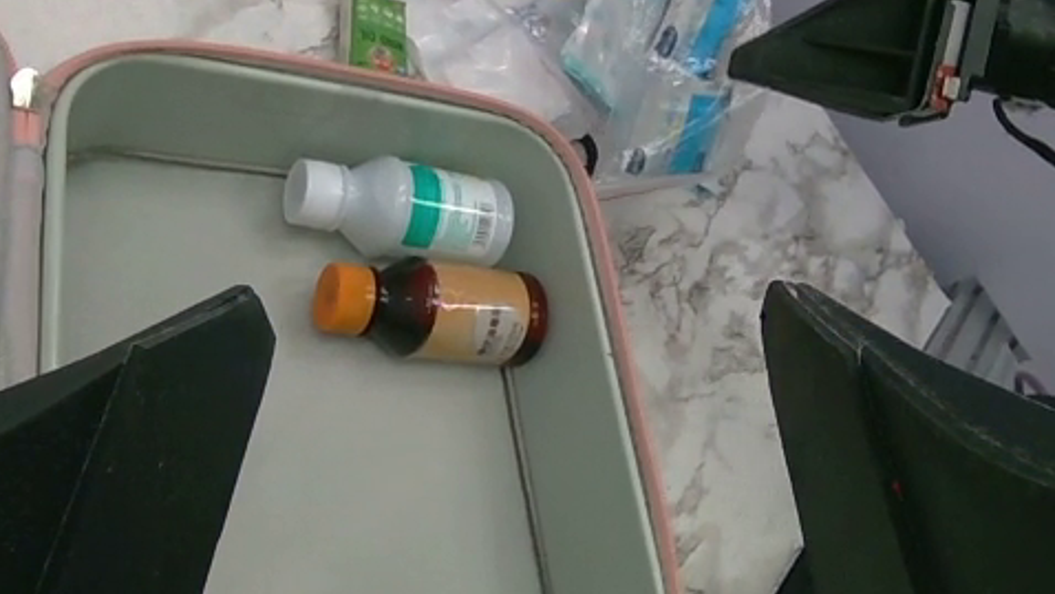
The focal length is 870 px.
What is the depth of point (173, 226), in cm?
35.2
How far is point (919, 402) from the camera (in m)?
0.09
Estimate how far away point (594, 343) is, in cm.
37.7
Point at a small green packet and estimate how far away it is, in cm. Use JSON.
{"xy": [374, 18], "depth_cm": 45.3}
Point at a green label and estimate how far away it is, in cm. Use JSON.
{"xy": [427, 206], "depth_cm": 38.3}
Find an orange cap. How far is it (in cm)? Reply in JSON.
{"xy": [343, 303], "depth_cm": 35.0}
